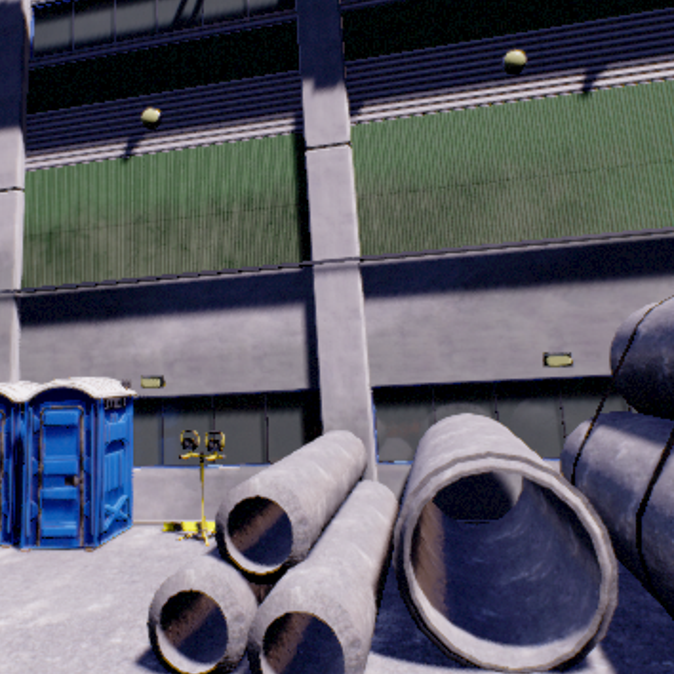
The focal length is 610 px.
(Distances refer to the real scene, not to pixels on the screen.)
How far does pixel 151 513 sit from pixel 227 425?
2398 millimetres

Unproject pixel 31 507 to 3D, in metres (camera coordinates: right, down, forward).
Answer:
(-5.59, 3.04, 11.17)

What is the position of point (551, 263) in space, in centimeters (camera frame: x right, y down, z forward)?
(407, -148, 1200)

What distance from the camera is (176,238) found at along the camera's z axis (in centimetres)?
1322

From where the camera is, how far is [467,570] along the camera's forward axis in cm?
903

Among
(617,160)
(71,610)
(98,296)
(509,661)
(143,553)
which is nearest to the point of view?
(509,661)

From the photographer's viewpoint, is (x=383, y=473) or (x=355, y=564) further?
(x=383, y=473)

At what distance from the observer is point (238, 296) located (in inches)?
509

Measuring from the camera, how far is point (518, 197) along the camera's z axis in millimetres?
12139

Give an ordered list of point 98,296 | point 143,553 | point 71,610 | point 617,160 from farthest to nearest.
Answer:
point 98,296 > point 617,160 > point 143,553 > point 71,610

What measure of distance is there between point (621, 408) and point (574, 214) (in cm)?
369

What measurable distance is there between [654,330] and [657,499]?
3228mm

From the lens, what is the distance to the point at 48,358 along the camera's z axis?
13.6m

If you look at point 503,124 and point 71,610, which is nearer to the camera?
point 71,610

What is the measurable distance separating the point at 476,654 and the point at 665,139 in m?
9.93

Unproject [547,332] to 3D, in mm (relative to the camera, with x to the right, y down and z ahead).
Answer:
(3925, -175, 11972)

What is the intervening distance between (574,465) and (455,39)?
866cm

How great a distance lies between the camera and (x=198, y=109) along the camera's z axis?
13.3 meters

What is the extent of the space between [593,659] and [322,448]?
4257mm

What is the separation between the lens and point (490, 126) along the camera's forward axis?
12.3 meters

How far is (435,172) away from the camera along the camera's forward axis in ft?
40.7

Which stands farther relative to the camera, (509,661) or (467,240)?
(467,240)

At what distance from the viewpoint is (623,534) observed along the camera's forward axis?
7.34m
